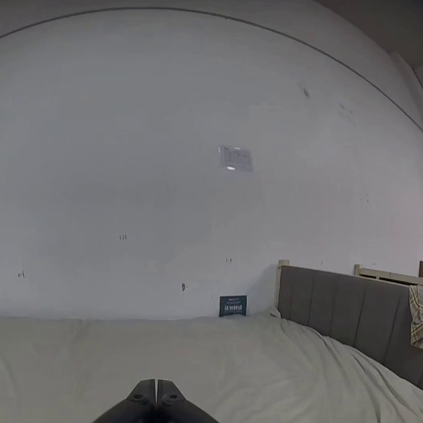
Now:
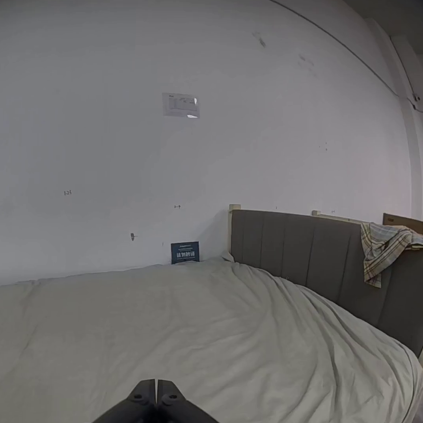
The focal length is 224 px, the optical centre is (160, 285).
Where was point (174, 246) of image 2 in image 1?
[222, 299]
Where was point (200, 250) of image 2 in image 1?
[247, 304]
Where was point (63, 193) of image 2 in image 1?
[118, 237]
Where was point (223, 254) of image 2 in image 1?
[270, 309]
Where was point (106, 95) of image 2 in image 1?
[164, 143]
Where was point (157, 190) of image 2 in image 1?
[210, 242]
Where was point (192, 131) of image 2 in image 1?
[245, 185]
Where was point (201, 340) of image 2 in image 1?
[259, 401]
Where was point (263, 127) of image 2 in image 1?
[310, 181]
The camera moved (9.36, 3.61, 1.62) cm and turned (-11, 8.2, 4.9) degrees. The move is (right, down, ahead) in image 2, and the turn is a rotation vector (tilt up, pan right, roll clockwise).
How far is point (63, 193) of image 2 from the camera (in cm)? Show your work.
Same point in image 1: (118, 237)
Lens distortion: too large to triangulate
Estimated depth ≈ 106.5 cm
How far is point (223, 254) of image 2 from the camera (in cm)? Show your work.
Same point in image 1: (270, 309)
Lens distortion: too large to triangulate
Estimated depth ≈ 134.3 cm
